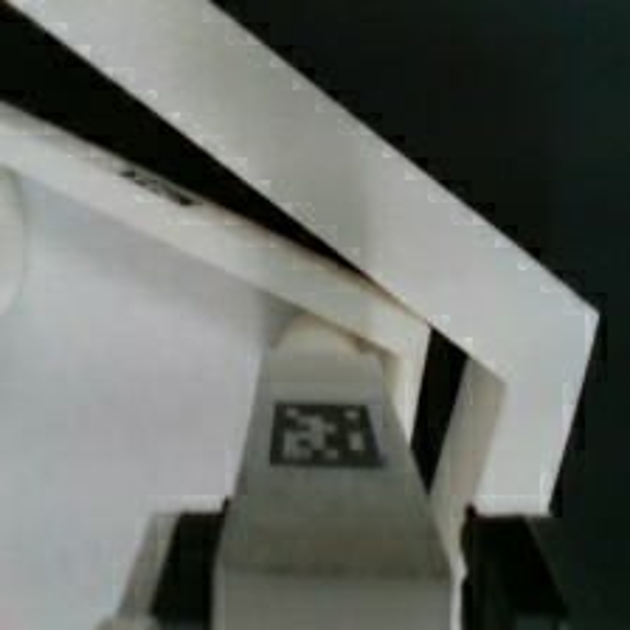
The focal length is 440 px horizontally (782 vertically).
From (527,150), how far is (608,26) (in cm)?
3.3

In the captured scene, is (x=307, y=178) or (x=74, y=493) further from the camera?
(x=74, y=493)

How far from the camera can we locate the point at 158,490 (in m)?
0.148

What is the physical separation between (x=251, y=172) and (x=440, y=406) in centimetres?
7.7

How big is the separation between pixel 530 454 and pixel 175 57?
4.32 inches

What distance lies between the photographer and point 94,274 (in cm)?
14.2

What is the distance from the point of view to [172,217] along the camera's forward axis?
0.117 metres

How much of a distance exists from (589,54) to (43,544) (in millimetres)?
198

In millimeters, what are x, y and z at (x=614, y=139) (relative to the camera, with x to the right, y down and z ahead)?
(94, -30, 141)

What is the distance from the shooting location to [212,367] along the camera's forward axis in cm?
14.4

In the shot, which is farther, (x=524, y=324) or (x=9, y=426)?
(x=9, y=426)

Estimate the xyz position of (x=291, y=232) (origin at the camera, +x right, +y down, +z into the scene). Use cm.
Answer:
(-0.9, -1.4, 14.1)

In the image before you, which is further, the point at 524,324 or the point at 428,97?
the point at 428,97

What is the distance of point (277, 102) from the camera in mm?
111

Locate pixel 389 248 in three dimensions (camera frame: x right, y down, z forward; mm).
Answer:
(18, -9, 115)

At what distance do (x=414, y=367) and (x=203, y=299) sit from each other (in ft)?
0.221

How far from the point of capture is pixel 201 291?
14.2 cm

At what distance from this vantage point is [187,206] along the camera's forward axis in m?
0.119

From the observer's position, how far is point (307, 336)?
12.9 centimetres

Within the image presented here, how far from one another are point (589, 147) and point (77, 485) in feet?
0.579

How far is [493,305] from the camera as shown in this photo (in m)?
0.117
